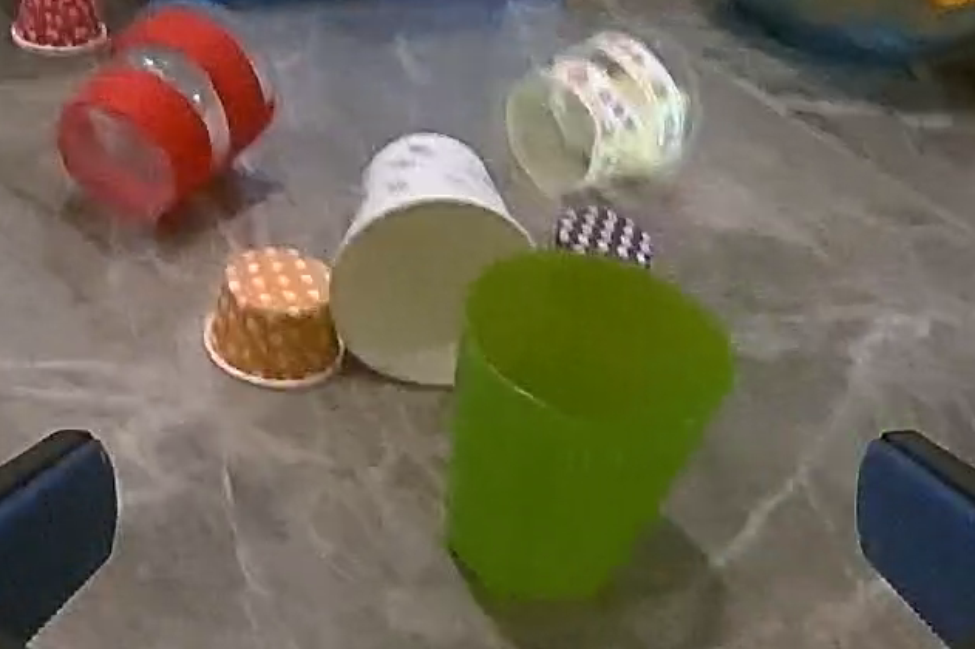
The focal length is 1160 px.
If a divider is placed between the green cup at pixel (591, 376) and the white paper cup at pixel (427, 229), on which side of it in the image does the white paper cup at pixel (427, 229) end up, left or right?
left
If the robot collected items in top-down order as shown in the photo, which of the white paper cup at pixel (427, 229) or the green cup at pixel (591, 376) would be collected later?
the green cup
Would shifting the white paper cup at pixel (427, 229) a little to the right in the picture bring it closer to the green cup at pixel (591, 376) there?
yes
